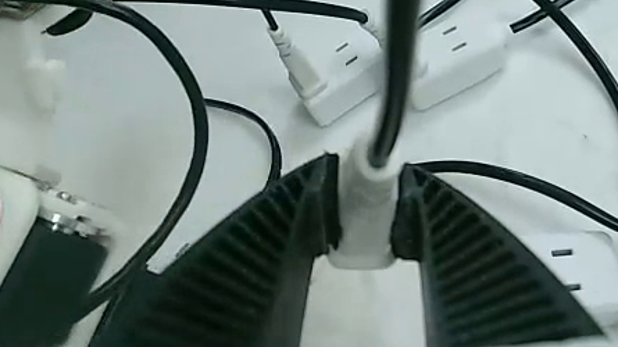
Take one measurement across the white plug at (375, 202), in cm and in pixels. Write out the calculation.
True span ~ 1.1 cm
Opposite edges: (339, 200), (396, 204)
Span in pixels = sqrt((396 - 339)**2 + (204 - 200)**2) = 57 px
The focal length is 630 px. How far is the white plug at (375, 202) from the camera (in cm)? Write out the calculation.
Depth = focal length * true span / span in pixels = 630 * 1.1 / 57 = 12.2 cm
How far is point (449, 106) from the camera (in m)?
0.288
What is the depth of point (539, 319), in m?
0.087
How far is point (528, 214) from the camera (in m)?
0.243
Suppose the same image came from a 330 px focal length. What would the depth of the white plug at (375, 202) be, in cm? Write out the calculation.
Depth = focal length * true span / span in pixels = 330 * 1.1 / 57 = 6.4 cm
